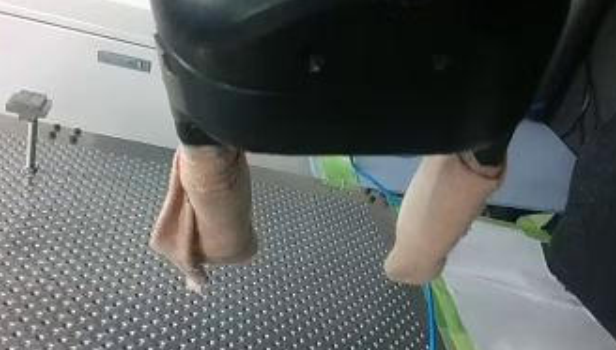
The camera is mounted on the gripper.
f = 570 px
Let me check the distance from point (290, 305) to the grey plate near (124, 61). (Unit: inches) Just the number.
34.2
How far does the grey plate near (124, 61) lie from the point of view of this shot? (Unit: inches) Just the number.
52.1
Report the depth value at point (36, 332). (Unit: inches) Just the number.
20.7
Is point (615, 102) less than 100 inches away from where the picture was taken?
Yes.
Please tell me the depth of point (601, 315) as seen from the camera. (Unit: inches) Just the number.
36.0
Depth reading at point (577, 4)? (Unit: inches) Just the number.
53.0
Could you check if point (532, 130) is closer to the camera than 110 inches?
Yes.
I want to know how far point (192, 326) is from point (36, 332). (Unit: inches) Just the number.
5.9
